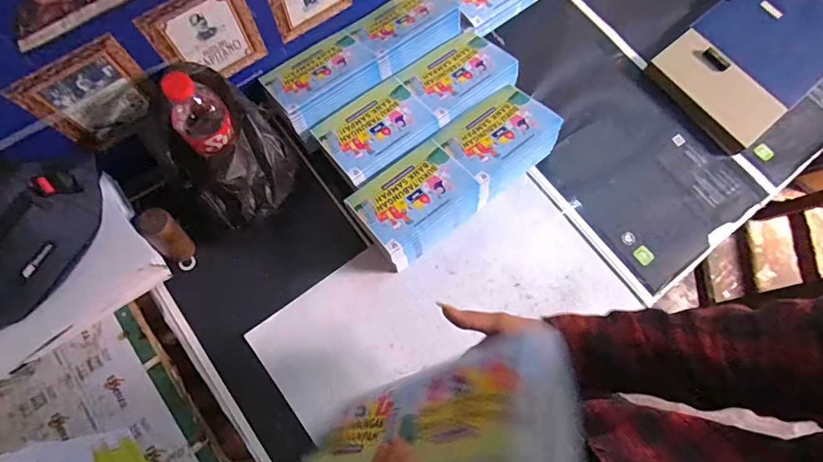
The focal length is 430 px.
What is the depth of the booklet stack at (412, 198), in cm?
61.6
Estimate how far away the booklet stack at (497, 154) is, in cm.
64.2
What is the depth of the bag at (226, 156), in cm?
56.3
